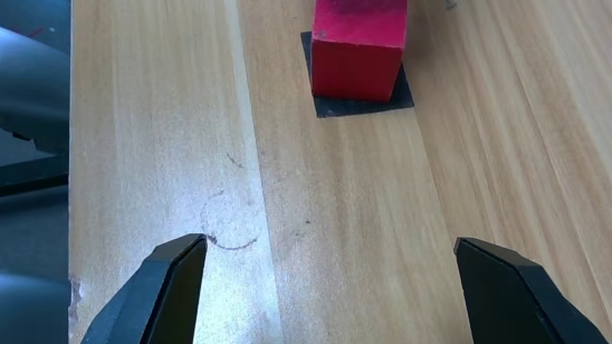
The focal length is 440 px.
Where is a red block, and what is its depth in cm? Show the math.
Location: (361, 7)
Edge pixels: (313, 33), (404, 40)
Size in the image = sqrt((404 - 313)^2 + (40 - 33)^2) = 91 px
Real size ≈ 4.0 cm
Depth = focal length * real size / size in the image = 440 * 4.0 / 91 = 19.3 cm
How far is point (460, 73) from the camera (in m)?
0.23
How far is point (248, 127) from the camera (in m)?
0.22
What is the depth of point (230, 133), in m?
0.22
